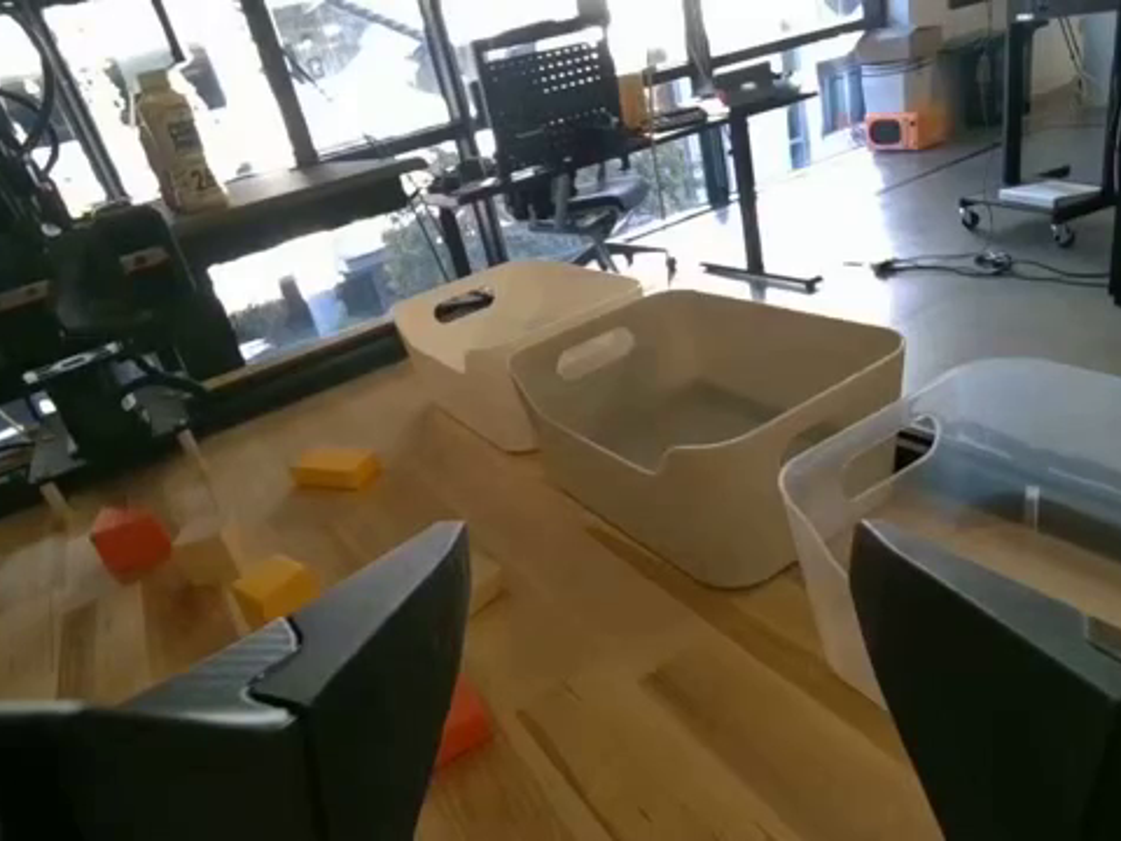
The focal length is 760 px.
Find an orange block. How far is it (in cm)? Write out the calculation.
Location: (131, 540)
Edge pixels: (110, 507), (148, 568)
Apparent size = √((148 − 110)² + (568 − 507)²) = 72 px
Real size ≈ 4.9 cm
Depth = focal length × real size ÷ apparent size = 760 × 4.9 ÷ 72 = 51.7 cm
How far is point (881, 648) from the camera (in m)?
0.096
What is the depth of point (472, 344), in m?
0.670
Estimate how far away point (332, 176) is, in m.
1.178
